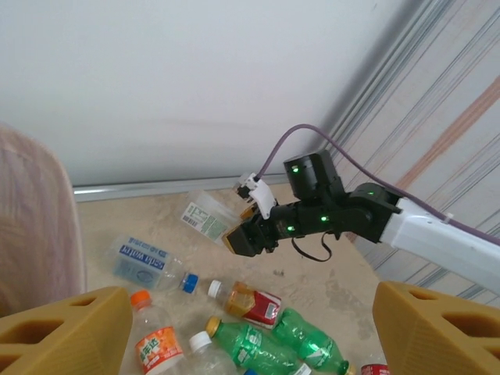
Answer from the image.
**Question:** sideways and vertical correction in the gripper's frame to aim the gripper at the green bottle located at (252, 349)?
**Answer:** 7mm to the right, 363mm down

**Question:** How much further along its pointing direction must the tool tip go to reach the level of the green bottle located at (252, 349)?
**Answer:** roughly 242mm

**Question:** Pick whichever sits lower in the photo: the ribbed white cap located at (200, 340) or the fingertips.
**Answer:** the ribbed white cap located at (200, 340)

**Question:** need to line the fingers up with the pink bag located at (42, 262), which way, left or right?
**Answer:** left

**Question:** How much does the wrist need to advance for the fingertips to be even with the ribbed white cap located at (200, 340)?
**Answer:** roughly 239mm

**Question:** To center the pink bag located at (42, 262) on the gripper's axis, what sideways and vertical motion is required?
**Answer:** 205mm to the left, 127mm down

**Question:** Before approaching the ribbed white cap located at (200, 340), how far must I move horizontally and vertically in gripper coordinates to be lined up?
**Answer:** 73mm to the left, 339mm down

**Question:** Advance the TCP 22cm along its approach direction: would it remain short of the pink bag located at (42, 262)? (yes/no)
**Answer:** no

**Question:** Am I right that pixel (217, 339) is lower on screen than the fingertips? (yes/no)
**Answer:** yes

